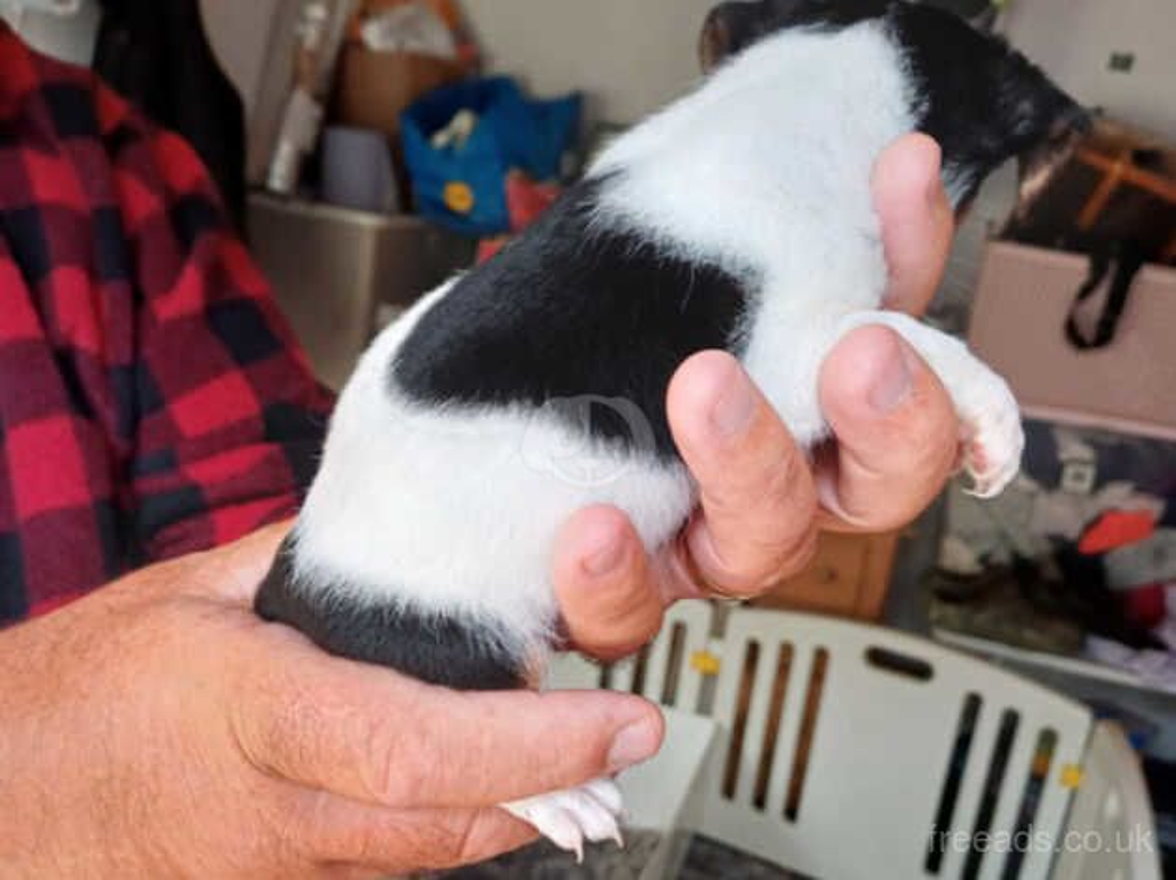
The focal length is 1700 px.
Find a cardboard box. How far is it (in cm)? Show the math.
Position in the image: (386, 87)
Edge pixels: (336, 102), (459, 64)
Apparent size = sqrt((459 - 336)^2 + (102 - 64)^2) = 129 px
Real size: about 25.3 cm
Distance = focal length * real size / apparent size = 1700 * 25.3 / 129 = 333.4 cm
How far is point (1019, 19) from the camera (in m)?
3.116
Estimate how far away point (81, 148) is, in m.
2.261
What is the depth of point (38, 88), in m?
2.270
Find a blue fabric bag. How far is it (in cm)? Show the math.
Position in the image: (485, 150)
Edge pixels: (412, 191), (579, 96)
Apparent size = sqrt((579 - 412)^2 + (191 - 96)^2) = 192 px
Real size: about 36.3 cm
Distance = focal length * real size / apparent size = 1700 * 36.3 / 192 = 321.4 cm
